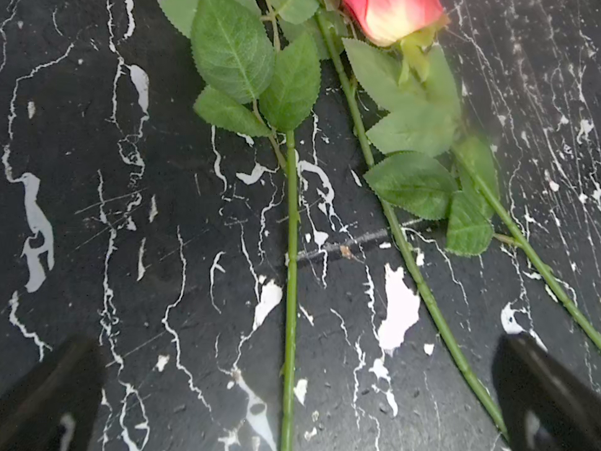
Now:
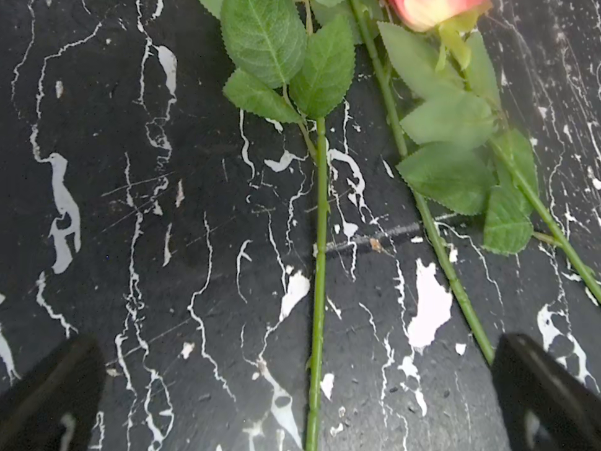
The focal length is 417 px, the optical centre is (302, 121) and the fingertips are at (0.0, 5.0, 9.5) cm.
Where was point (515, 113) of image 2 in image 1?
[475, 121]
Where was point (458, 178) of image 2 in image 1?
[422, 184]
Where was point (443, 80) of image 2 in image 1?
[406, 92]
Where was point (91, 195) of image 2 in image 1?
[64, 213]
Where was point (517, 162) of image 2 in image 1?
[478, 167]
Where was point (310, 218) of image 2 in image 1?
[281, 228]
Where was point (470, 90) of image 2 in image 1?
[432, 100]
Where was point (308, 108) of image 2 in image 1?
[277, 122]
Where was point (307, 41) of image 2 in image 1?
[274, 58]
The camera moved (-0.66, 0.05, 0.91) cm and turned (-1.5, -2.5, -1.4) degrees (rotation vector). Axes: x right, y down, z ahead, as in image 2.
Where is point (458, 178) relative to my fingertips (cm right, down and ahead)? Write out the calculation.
Match in image 1: (422, 184)
Lens distortion: small
Corrected for the turn = (422, 184) rotated by (1.5, 2.5, 1.4) degrees = (440, 177)
Parallax in x = 440 - 458 = -18 px
Pixels from centre = 440 - 302 = 138 px
Depth = (focal length * move right - pixels from centre * move ahead) / parallax = (417 * (-0.66) - 138 * 0.91) / (-18) = (-275.22 - 125.58) / (-18) = -400.8 / (-18) = 22.3 cm
Right of the camera: about 8.4 cm
Down from the camera: about 2.9 cm
From the fingertips = (right, down, depth) - fingertips = (8.4, 2.9, 22.3) - (0.0, 5.0, 9.5) = (8.4, -2.1, 12.8) cm
Between the fingers? no
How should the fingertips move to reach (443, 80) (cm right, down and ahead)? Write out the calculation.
Match in image 1: (406, 92)
Lens distortion: small
Corrected for the turn = (406, 92) rotated by (1.5, 2.5, 1.4) degrees = (427, 83)
Parallax in x = 427 - 443 = -16 px
Pixels from centre = 427 - 302 = 125 px
Depth = (focal length * move right - pixels from centre * move ahead) / parallax = (417 * (-0.66) - 125 * 0.91) / (-16) = (-275.22 - 113.75) / (-16) = -388.97 / (-16) = 24.3 cm
Right of the camera: about 8.2 cm
Down from the camera: about -2.2 cm
From the fingertips = (right, down, depth) - fingertips = (8.2, -2.2, 24.3) - (0.0, 5.0, 9.5) = (8.2, -7.2, 14.8) cm
Between the fingers? no
